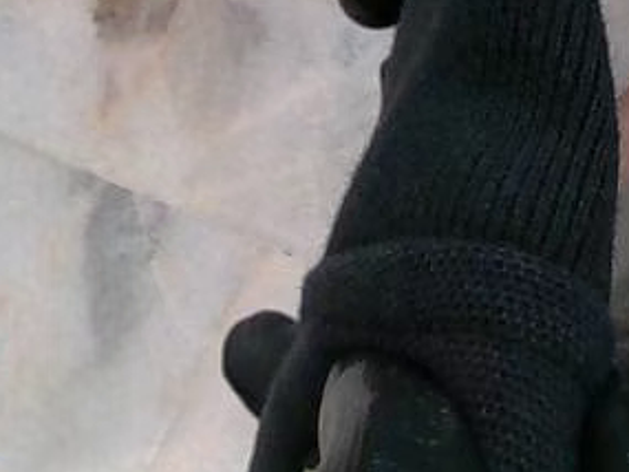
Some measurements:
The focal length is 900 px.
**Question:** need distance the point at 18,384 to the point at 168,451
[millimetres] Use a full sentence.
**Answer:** Measured point to point, the point at 18,384 and the point at 168,451 are 160 mm apart.

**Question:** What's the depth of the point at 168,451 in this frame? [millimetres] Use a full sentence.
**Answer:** Relative to the camera, the point at 168,451 sits at a depth of 852 mm.

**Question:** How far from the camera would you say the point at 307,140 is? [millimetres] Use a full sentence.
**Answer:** The point at 307,140 lies at roughly 1006 mm from the camera.

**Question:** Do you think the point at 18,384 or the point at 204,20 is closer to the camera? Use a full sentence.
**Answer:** Between the point at 18,384 and the point at 204,20, the one more in the foreground is the point at 18,384.

